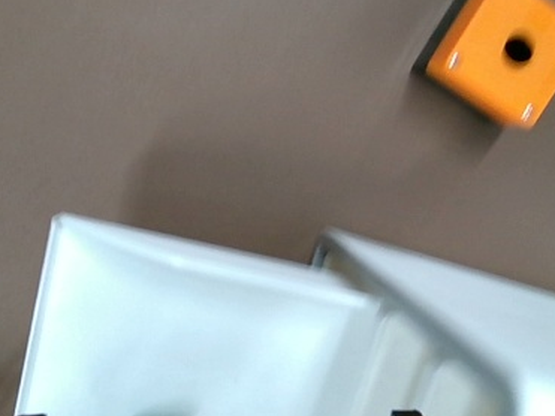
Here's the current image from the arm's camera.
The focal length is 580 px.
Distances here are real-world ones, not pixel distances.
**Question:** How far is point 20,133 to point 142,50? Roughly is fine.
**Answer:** 107 mm.

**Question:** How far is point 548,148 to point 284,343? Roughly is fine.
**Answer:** 268 mm.

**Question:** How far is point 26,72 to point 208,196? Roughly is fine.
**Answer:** 158 mm.

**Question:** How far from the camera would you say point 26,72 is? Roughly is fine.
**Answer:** 405 mm.

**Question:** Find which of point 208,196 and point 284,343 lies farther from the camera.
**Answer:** Point 208,196.

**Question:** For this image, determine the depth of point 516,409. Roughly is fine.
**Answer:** 201 mm.

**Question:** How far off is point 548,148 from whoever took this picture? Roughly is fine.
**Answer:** 470 mm.

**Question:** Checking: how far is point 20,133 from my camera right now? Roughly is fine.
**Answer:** 411 mm.

